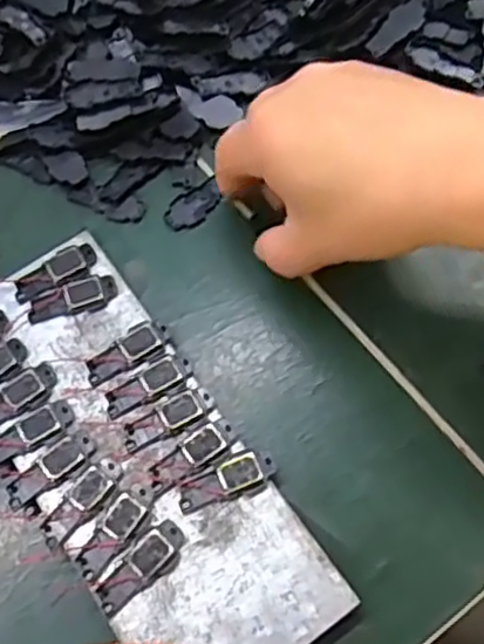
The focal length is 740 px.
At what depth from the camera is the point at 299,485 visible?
297mm

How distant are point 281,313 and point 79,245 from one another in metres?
0.10

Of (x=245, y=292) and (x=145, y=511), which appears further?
(x=245, y=292)

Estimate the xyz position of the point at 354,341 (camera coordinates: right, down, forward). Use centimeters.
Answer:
(4.8, 0.8, 32.2)

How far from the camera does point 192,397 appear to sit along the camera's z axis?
0.982ft

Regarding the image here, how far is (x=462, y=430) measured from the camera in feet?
1.00

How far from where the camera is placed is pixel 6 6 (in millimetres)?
387

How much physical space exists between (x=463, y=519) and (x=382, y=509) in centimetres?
3.1

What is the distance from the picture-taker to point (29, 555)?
0.29m

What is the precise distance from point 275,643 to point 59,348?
147 millimetres

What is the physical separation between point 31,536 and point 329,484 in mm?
119

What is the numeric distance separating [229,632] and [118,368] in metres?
0.11

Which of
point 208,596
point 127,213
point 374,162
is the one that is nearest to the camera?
point 374,162

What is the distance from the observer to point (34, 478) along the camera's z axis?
29.1cm

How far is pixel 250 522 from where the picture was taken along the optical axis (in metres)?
0.28

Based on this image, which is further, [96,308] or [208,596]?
[96,308]

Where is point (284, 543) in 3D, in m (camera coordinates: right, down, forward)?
(0.016, 0.084, 0.280)

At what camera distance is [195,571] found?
277 mm

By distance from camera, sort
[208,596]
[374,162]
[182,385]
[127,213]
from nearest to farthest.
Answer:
1. [374,162]
2. [208,596]
3. [182,385]
4. [127,213]

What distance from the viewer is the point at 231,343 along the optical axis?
323mm

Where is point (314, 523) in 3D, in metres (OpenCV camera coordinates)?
(0.028, 0.079, 0.290)

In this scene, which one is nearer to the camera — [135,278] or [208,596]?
[208,596]

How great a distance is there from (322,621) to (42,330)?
164 mm
